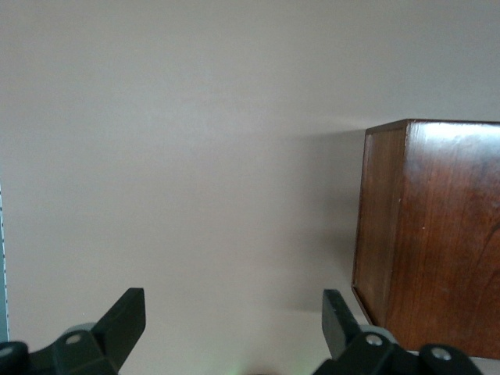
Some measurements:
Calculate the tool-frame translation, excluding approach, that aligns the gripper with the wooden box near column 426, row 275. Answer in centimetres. Right 26.1 centimetres / down 8.4 centimetres.
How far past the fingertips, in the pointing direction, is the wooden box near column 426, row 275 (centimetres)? 26.5 centimetres.
